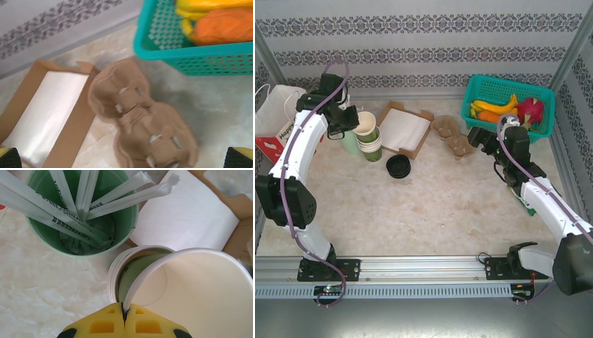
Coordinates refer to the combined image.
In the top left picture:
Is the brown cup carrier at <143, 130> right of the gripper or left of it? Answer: Right
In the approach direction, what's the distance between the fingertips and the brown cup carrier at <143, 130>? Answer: About 18.0 centimetres
